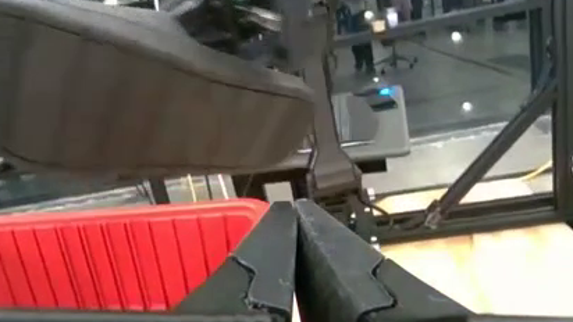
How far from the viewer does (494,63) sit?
3827 millimetres

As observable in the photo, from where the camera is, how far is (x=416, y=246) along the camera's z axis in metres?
0.781

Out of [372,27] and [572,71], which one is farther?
[372,27]

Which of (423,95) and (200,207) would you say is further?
(423,95)

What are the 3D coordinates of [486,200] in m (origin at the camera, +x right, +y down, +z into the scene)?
(0.359, 0.071, 0.845)

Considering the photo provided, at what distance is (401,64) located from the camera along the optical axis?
3859mm

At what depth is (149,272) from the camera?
1.912ft

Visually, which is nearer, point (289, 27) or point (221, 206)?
point (289, 27)

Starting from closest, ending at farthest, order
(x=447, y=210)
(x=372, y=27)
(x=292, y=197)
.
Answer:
(x=447, y=210), (x=292, y=197), (x=372, y=27)

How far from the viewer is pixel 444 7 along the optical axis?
3.686 meters

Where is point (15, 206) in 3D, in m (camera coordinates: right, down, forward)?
(-2.088, 0.350, 3.314)

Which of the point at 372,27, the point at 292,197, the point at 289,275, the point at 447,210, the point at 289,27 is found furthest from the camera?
the point at 372,27

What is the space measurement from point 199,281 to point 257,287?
0.546m

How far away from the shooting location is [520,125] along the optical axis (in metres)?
0.719

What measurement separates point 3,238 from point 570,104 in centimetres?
83.3

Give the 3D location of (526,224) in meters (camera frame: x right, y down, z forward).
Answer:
(0.395, 0.104, 0.779)

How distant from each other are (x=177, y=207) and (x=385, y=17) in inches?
139.17

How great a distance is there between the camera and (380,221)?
2.741 feet

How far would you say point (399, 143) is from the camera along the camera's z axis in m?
1.078

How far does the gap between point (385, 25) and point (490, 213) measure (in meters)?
3.216

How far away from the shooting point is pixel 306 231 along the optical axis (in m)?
0.087

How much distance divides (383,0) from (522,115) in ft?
10.704

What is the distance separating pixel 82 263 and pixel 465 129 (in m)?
3.872
